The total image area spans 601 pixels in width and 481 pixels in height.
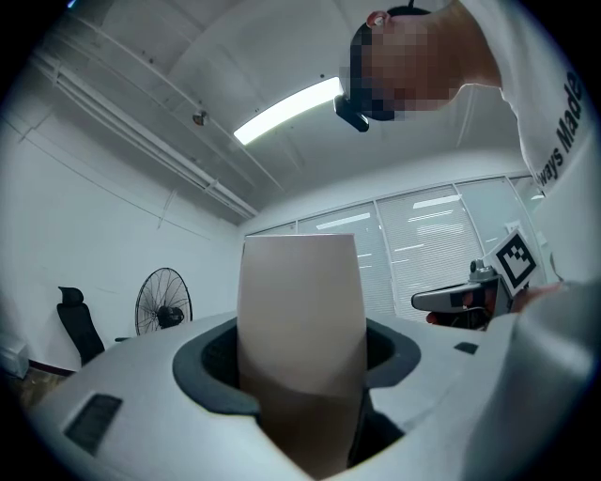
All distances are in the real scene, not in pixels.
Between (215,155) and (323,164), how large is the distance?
2133 millimetres

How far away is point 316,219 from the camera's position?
2.081m

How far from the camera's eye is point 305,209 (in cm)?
224.9

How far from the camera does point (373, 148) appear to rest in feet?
6.863

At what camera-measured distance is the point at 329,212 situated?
2.021 m

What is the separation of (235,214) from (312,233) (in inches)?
75.96

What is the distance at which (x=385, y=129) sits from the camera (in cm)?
190.0

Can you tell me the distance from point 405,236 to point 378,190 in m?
0.753

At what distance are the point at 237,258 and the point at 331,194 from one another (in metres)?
2.047

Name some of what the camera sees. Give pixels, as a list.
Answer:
- folder (298, 339)

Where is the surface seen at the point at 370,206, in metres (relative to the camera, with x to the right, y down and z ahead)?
(0.934, -0.450, 1.771)

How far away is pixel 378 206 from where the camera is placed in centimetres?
170.8

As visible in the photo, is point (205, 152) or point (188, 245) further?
point (205, 152)

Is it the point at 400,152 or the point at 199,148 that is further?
the point at 199,148

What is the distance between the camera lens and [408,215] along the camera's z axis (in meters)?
1.485

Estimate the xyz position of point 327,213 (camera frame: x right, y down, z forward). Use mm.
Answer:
(384, -379, 2035)

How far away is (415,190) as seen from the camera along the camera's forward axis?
59.55 inches

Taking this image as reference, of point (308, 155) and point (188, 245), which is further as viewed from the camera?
point (308, 155)
